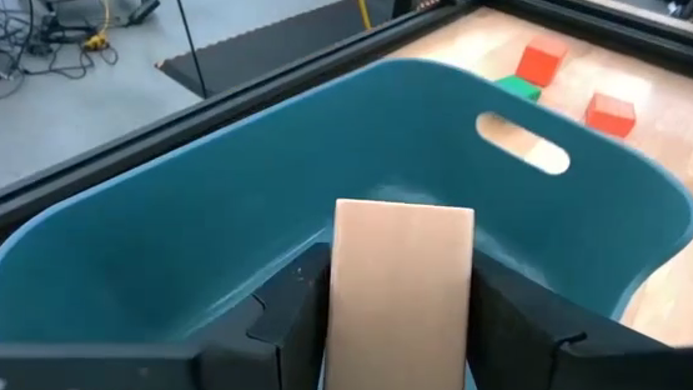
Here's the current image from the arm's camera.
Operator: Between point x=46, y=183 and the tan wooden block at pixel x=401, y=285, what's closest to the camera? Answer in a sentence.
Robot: Of point x=46, y=183 and the tan wooden block at pixel x=401, y=285, the lower depth value goes to the tan wooden block at pixel x=401, y=285.
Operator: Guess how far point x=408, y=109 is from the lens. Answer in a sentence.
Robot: Relative to the camera, point x=408, y=109 sits at a depth of 217 millimeters.
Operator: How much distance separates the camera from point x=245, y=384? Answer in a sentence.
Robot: Looking through the camera, point x=245, y=384 is about 46 millimeters away.
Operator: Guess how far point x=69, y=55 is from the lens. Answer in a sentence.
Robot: Point x=69, y=55 has a depth from the camera of 2146 millimeters.
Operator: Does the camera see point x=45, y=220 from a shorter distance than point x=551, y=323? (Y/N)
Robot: N
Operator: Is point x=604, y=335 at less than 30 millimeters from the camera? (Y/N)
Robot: N
